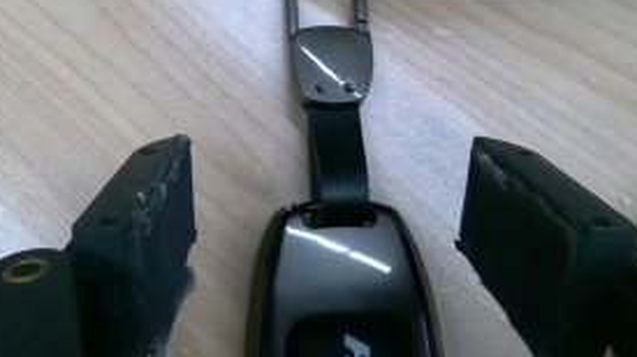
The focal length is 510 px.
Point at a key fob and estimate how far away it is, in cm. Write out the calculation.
Pixel: (341, 348)
Edge pixels: (251, 318), (434, 318)
Apparent span = 434 - 251 = 183 px
True span ≈ 3.7 cm
Depth = focal length * true span / apparent span = 510 * 3.7 / 183 = 10.3 cm
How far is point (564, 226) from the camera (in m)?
0.069
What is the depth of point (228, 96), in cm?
12.8
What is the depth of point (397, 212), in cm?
11.4
